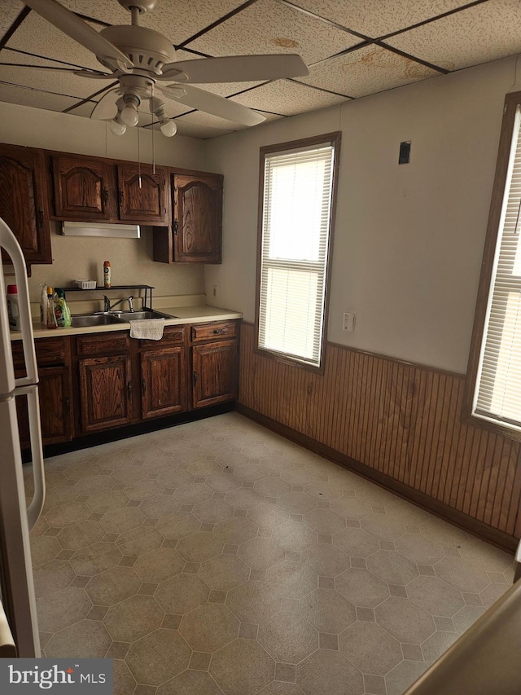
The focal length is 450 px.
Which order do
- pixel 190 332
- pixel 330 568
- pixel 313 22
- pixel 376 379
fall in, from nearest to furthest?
pixel 313 22
pixel 330 568
pixel 376 379
pixel 190 332

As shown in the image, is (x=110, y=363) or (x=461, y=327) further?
(x=110, y=363)

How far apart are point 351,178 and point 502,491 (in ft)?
6.98

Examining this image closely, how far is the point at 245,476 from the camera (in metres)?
3.17

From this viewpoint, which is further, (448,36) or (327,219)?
(327,219)

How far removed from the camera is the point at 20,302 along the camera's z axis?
1.35m

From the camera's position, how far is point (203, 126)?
12.5 feet

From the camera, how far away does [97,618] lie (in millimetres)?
1952

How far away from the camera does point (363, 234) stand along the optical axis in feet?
9.94

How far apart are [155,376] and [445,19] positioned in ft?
9.77

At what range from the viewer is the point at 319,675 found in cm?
172

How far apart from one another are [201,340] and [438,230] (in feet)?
7.07

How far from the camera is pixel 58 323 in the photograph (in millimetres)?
3443

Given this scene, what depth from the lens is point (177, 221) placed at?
13.0 ft

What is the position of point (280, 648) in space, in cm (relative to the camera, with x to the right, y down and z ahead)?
(8, 121, 183)

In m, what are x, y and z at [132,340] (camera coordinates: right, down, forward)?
(-1.02, -0.06, 3.59)

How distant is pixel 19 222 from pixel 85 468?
1786 mm

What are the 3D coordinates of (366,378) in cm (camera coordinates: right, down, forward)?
(73, 21, 310)

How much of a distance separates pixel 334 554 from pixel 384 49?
2.53 meters

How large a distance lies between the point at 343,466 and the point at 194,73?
2681mm

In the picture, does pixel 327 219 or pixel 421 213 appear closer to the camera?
pixel 421 213

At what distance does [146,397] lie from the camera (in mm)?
3746

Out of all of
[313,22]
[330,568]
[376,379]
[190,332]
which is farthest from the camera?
[190,332]
